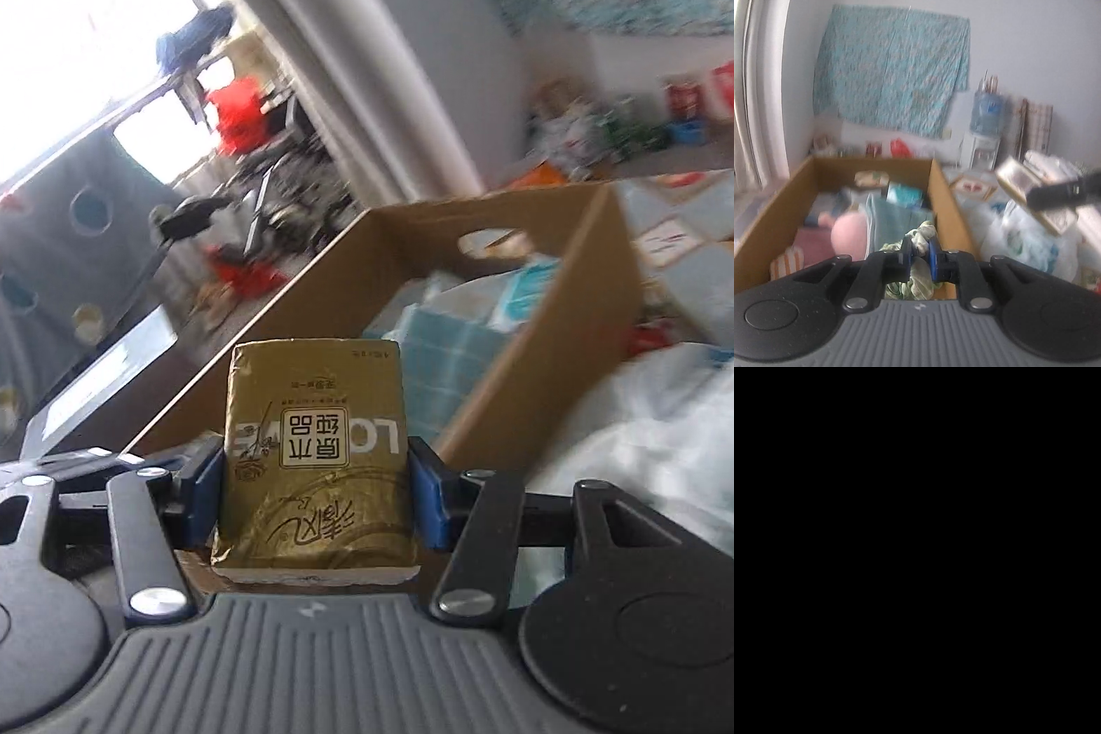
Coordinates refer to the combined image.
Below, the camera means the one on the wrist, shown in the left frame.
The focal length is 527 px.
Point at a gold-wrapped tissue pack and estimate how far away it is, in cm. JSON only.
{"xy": [314, 453], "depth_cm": 12.3}
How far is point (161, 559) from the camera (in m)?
0.07
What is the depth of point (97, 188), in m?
2.17
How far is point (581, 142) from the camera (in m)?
1.52
